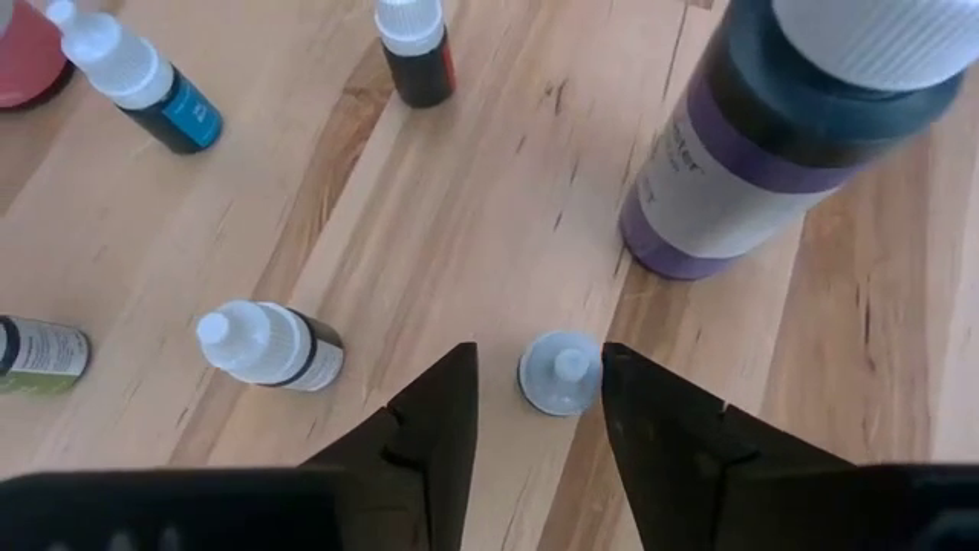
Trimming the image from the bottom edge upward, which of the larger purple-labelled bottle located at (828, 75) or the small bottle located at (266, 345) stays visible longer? the larger purple-labelled bottle
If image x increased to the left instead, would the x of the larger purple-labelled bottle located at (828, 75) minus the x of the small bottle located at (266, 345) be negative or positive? negative
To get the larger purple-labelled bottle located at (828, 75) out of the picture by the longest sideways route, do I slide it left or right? left
